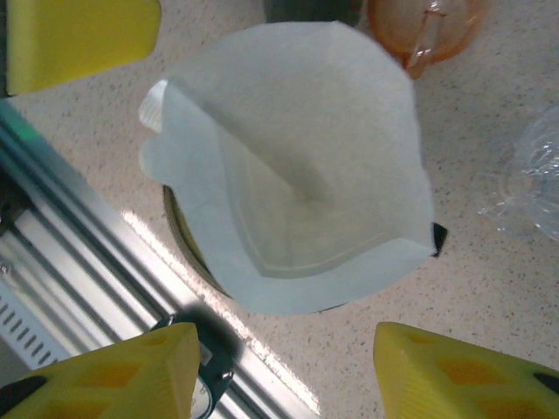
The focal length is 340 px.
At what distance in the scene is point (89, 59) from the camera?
78mm

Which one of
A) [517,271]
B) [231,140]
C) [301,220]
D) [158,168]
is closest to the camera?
[158,168]

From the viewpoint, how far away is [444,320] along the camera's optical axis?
0.309 metres

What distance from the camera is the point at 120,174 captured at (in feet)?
1.112

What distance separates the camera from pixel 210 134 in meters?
0.135

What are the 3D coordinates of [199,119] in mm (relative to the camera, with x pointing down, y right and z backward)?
(-36, -31, -131)

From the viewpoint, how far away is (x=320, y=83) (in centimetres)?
13.6

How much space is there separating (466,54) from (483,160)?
0.100 m

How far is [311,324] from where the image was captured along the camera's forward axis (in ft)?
1.046

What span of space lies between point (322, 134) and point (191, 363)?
107mm

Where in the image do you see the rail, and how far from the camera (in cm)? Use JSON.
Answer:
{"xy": [106, 254], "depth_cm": 33.8}

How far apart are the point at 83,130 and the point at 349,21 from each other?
282 millimetres

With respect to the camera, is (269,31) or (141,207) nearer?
(269,31)

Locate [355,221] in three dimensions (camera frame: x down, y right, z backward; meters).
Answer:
(0.004, 0.033, -0.150)

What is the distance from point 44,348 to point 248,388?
0.210 metres

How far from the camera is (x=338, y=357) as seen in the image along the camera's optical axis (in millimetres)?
316

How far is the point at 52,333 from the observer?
34.0 centimetres

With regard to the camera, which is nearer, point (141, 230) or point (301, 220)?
point (301, 220)
